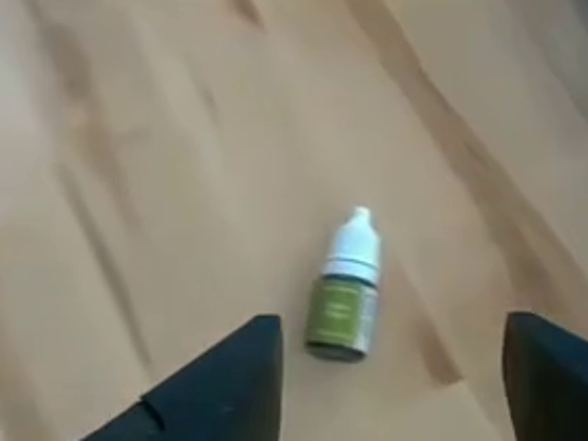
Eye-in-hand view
The depth at the spot at pixel column 88, row 151 is 23.5 centimeters.
From the look of it, the spot at pixel column 417, row 279 is 22.3 centimeters from the camera.
From where the picture was taken, the spot at pixel column 415, row 72 is about 24.8 centimeters away.
The depth at the spot at pixel column 145, row 256 is 22.3 centimeters.
The camera is separated from the spot at pixel column 549, row 74 by 24.9 centimeters.
